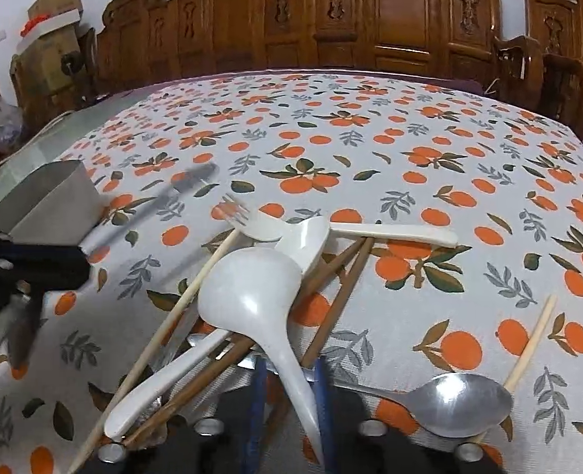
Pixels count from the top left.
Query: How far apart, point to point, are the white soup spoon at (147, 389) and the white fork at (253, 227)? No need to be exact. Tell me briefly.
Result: Around 13 centimetres.
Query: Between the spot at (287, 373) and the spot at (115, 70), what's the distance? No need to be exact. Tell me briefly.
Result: 206 centimetres
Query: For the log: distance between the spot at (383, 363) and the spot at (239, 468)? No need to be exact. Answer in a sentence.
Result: They're about 9 centimetres apart.
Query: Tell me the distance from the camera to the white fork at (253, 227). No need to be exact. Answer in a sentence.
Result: The depth is 21 centimetres.
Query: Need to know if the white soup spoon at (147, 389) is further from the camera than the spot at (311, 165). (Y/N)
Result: N
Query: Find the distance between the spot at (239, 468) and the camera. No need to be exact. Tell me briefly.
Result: 6 centimetres or so.
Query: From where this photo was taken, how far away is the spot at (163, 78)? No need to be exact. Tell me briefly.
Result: Close to 142 centimetres.
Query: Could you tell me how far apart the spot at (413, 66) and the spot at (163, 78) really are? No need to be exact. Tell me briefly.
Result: Roughly 119 centimetres.
